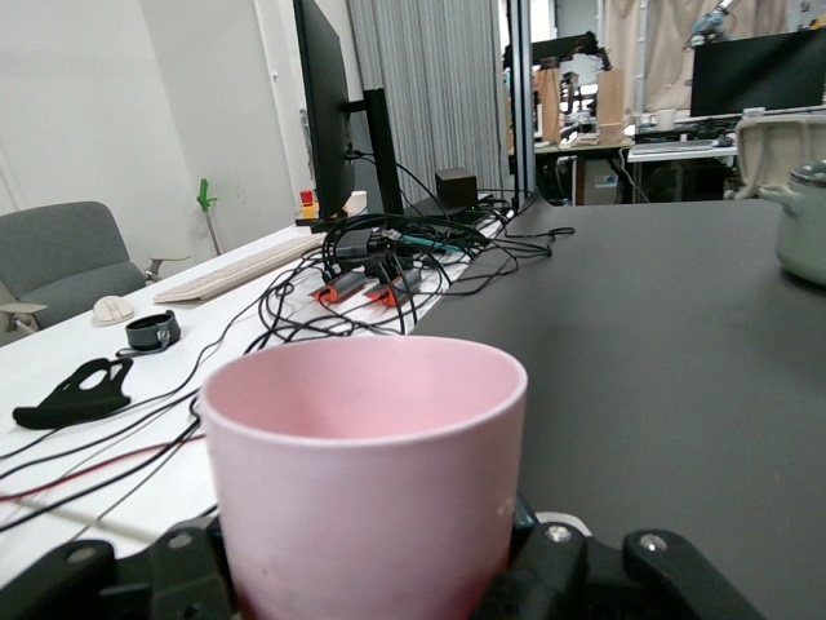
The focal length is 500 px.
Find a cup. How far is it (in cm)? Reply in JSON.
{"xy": [365, 483], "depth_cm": 8.2}
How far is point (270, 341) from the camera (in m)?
0.719
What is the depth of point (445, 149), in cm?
248.8
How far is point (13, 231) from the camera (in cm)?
164.0
